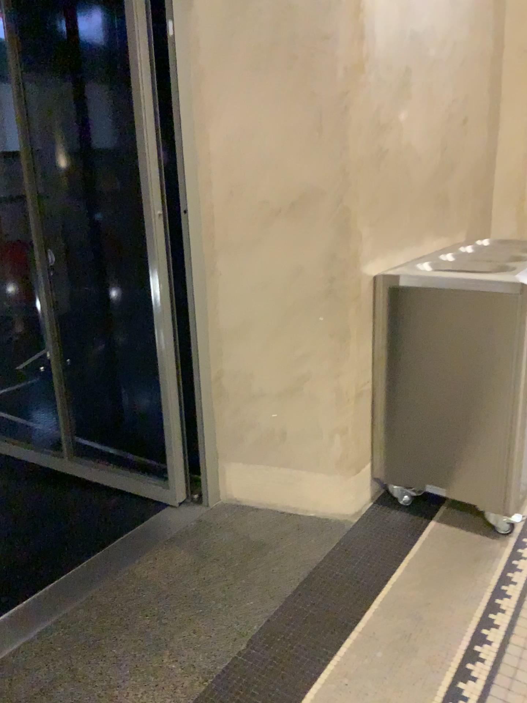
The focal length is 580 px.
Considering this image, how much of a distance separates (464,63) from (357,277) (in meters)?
1.37

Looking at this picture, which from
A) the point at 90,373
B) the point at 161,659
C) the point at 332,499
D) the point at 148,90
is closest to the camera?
the point at 161,659

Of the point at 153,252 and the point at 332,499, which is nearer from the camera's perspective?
the point at 153,252

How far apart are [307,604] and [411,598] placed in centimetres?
35

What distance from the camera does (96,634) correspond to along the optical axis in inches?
73.0

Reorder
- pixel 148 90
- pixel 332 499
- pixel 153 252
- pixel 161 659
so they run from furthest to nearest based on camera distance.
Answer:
pixel 332 499 → pixel 153 252 → pixel 148 90 → pixel 161 659

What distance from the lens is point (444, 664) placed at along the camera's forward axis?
167 centimetres

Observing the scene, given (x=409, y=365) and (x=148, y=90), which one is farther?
(x=409, y=365)

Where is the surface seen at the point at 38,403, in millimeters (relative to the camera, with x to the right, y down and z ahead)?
(-1307, 349, 3410)

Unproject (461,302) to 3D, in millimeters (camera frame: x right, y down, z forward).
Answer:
(713, -150, 2096)

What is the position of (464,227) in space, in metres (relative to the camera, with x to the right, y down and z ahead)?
(1.08, -0.62, 3.12)

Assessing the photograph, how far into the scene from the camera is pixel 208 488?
262 cm

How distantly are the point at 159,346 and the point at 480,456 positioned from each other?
1.33m

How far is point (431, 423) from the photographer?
7.54 ft

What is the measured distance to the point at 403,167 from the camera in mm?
2352

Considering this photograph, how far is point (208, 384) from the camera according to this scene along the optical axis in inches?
96.7

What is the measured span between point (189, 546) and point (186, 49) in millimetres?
1858

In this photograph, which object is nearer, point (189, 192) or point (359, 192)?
point (359, 192)

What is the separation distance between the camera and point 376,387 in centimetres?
232

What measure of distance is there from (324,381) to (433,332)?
0.46 meters

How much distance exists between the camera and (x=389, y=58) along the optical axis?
2.09m

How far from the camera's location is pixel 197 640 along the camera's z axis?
1.81 meters

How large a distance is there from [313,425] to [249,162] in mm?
1055
